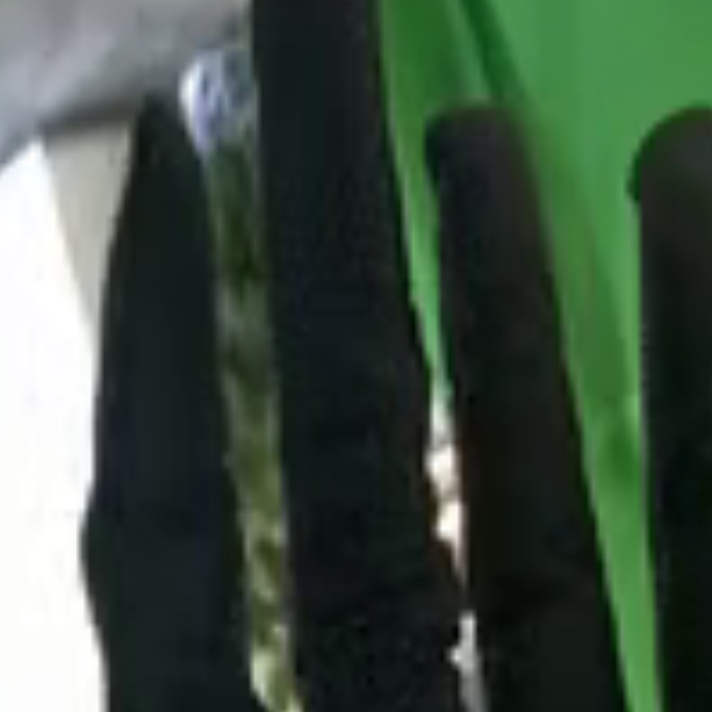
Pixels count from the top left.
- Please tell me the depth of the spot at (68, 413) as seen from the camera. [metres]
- 2.734 m.
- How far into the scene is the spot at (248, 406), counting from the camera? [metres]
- 2.714 m.
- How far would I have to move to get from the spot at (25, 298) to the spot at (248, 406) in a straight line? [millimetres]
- 707 mm.
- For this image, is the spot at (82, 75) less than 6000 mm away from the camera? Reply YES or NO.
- YES.
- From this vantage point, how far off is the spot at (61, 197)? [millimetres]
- 2698 mm.
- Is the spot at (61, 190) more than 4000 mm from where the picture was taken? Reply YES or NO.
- NO.
